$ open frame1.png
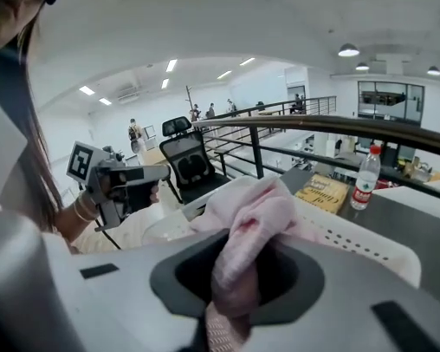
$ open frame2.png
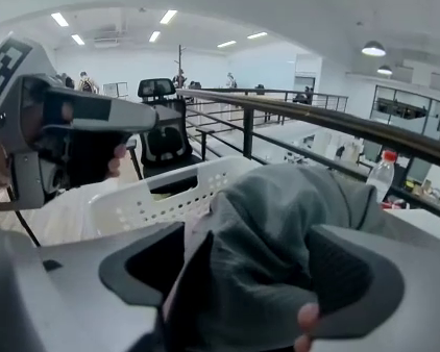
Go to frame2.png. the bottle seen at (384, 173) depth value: 0.28 metres.
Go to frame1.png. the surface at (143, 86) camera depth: 5.07 metres.
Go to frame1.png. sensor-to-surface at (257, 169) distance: 1.14 metres.
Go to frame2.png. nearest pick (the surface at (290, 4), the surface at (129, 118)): The surface at (129, 118).
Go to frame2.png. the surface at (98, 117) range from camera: 0.12 metres.
